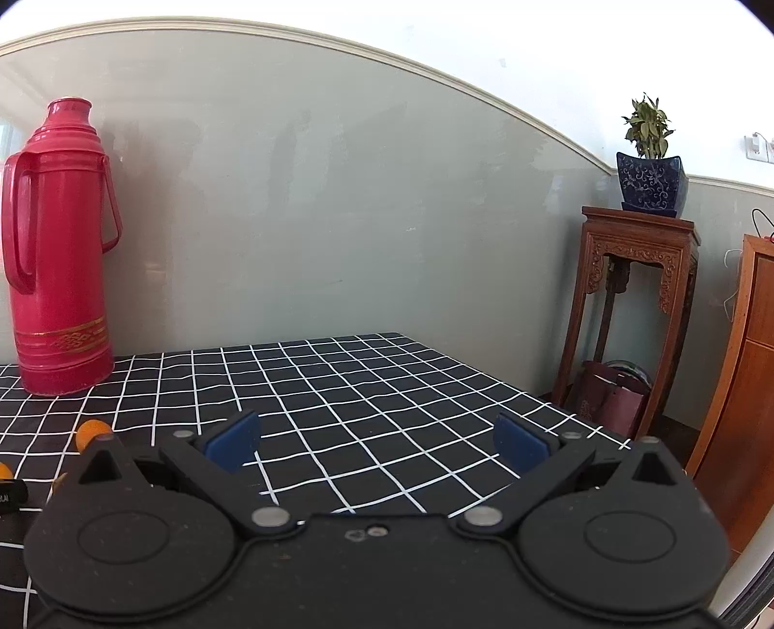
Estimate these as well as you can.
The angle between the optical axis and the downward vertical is 77 degrees.
